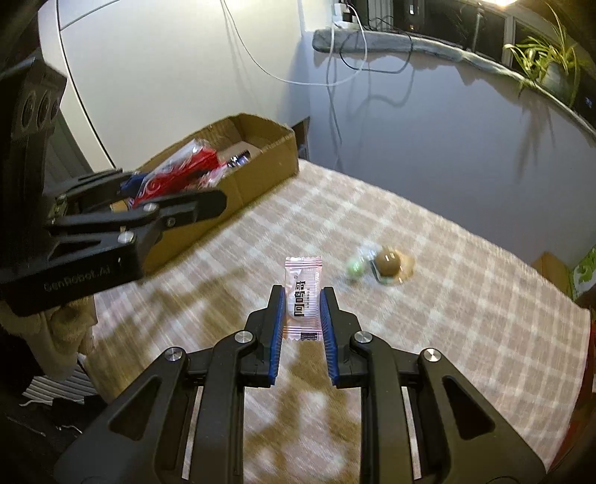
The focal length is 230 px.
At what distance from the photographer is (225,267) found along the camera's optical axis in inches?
9.43

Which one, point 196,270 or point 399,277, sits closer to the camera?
point 399,277

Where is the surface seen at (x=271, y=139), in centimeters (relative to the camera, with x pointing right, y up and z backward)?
(-4.4, 15.1, -33.6)

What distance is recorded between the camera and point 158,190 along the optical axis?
0.10 m

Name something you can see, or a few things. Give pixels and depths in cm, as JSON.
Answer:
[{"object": "small green sweet", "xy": [354, 266], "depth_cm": 21.7}, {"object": "cloth", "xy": [465, 297], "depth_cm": 18.4}, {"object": "box", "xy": [261, 160], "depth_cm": 26.2}]

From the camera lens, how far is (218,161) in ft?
0.38

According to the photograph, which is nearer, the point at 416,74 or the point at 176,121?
the point at 176,121

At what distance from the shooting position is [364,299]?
203 millimetres

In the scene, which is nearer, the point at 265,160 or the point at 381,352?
the point at 381,352

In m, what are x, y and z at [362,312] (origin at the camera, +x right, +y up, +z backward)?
(0.057, -0.070, -0.195)

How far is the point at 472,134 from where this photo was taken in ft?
1.42

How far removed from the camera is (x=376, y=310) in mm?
194

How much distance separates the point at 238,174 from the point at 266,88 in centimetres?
44.2

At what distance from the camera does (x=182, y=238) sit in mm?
246

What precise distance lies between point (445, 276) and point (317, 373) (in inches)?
6.29

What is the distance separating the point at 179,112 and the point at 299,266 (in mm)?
454

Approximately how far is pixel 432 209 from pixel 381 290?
620 millimetres

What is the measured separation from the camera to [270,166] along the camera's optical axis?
0.28 m
